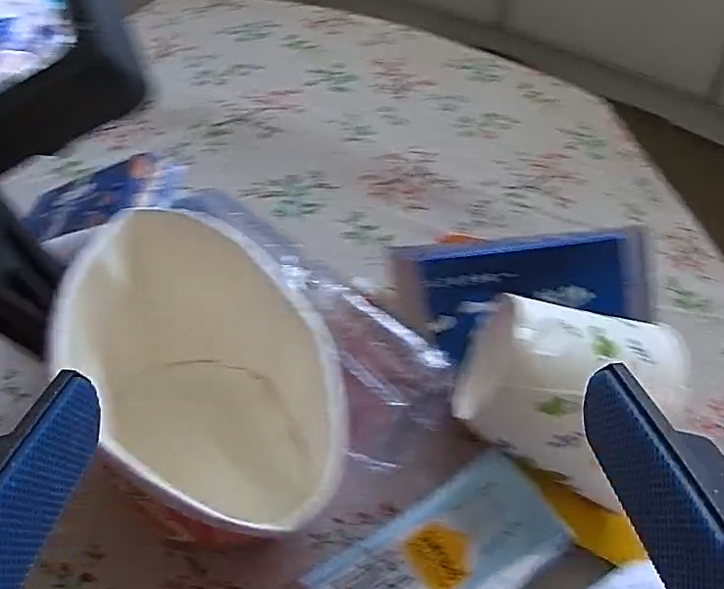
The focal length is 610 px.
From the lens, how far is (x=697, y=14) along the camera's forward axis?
2.586ft

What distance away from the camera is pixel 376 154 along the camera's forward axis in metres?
0.382

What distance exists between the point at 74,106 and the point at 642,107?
1.026 m

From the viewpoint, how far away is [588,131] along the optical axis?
1.444 feet

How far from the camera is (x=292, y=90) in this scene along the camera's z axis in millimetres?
423

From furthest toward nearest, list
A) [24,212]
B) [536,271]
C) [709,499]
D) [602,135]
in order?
[602,135] → [24,212] → [536,271] → [709,499]

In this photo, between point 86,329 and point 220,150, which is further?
point 220,150

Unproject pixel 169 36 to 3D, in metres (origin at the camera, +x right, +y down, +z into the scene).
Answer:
(-0.172, -0.225, 0.481)

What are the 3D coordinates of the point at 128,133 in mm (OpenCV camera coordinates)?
(-162, -108, 386)

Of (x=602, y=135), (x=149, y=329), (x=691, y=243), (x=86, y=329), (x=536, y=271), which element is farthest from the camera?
(x=602, y=135)

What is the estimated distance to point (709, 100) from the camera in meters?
0.880

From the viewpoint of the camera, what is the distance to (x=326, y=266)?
327 millimetres

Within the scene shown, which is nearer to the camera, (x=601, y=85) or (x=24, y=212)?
(x=24, y=212)

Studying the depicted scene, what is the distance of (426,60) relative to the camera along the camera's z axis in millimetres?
469

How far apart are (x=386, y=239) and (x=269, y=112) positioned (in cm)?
13.4

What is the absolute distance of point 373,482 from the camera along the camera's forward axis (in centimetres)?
24.7

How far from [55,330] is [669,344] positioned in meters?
0.233

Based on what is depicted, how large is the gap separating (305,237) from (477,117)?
6.93 inches

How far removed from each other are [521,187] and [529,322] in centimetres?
19.8

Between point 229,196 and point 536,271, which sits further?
point 229,196

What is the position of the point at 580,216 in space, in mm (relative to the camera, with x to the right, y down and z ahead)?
(143, -48, 376)

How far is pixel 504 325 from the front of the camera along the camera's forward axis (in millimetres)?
216

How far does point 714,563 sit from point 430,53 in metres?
0.477
